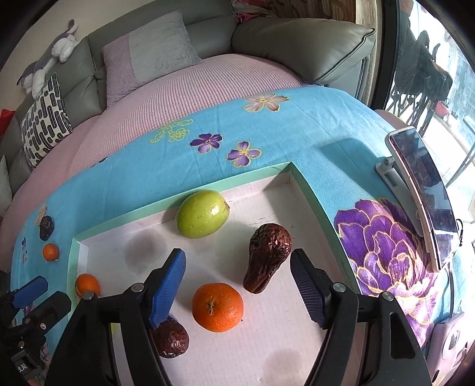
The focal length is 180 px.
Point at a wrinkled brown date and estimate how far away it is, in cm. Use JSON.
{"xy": [271, 243], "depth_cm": 12.8}
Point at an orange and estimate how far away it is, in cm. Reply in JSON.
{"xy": [218, 306], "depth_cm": 10.9}
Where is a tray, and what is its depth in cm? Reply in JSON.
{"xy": [272, 347], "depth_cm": 11.0}
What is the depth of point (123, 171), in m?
0.254
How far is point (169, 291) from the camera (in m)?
0.084
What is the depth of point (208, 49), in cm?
59.2
